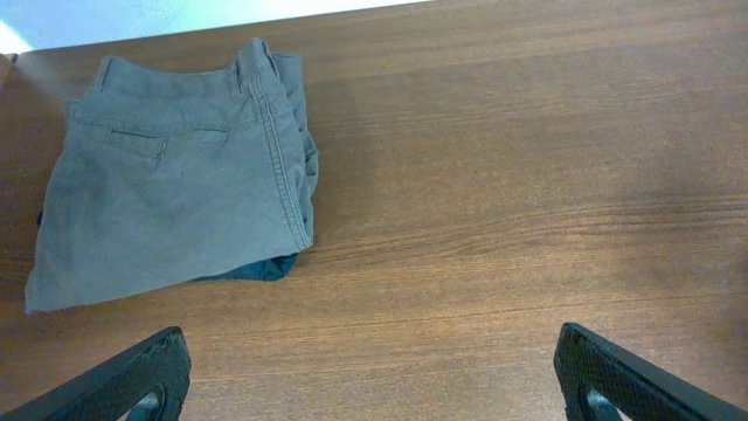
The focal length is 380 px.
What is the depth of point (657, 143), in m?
0.44
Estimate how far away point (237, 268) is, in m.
0.37
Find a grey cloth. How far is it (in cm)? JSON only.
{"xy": [182, 181], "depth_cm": 35.2}
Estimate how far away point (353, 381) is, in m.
0.35
